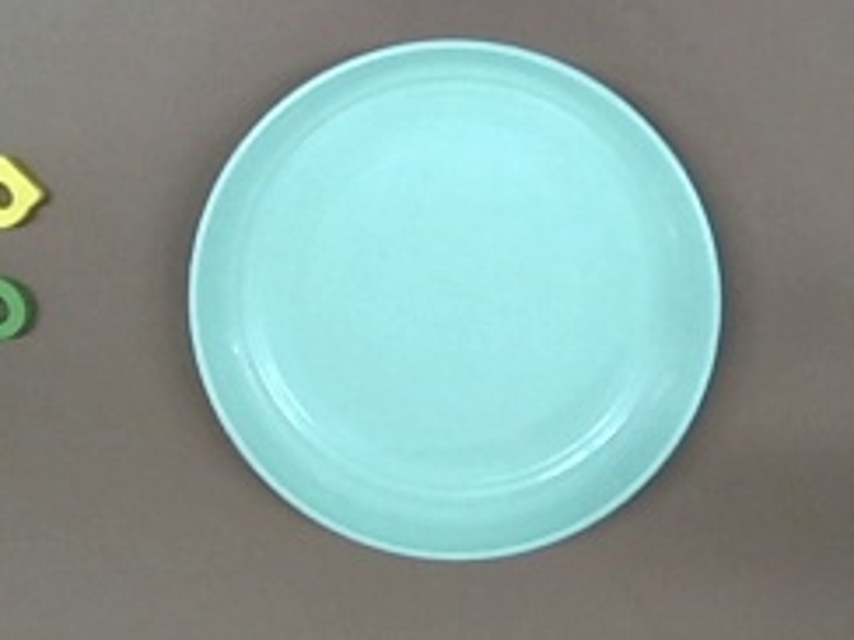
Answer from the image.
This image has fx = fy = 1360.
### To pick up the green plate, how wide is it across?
0.200 meters.

